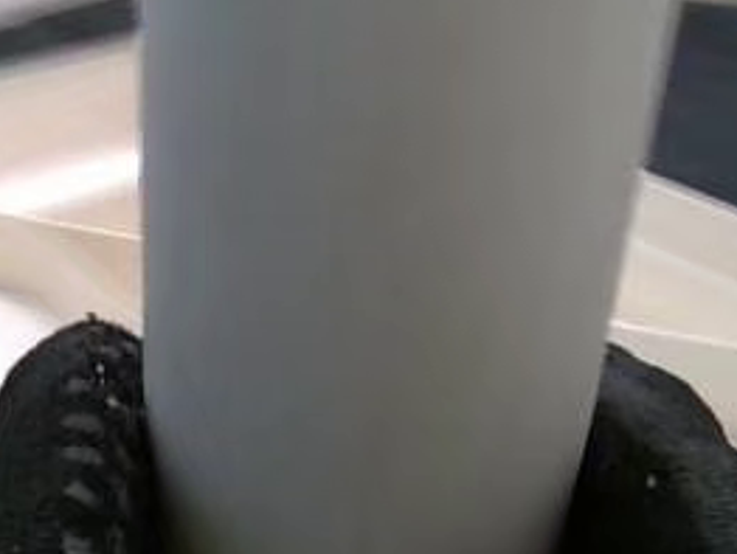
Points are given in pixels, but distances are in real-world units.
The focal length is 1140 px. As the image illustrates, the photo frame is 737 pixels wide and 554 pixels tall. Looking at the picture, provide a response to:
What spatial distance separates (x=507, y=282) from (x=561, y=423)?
13 mm

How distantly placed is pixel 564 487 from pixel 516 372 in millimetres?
13

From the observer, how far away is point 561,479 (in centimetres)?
7.8

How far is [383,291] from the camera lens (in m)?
0.066

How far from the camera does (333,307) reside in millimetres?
67

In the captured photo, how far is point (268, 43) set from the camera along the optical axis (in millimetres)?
63

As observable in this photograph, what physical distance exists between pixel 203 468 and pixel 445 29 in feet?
0.105

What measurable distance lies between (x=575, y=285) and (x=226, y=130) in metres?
0.023

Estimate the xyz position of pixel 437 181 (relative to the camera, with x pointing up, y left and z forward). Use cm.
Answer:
(0.5, -0.4, 6.4)

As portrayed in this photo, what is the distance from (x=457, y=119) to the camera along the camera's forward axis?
0.208ft

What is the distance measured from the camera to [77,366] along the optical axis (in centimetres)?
8.4

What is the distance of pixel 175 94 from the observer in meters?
0.068

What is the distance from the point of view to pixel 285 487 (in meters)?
0.071

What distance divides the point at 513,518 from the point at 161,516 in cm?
2.4

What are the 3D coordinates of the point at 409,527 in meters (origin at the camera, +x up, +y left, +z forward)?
(-0.016, -0.003, 0.072)

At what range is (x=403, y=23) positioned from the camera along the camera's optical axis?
0.202ft

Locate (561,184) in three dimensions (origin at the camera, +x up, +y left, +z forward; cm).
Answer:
(0.5, -1.1, 6.7)
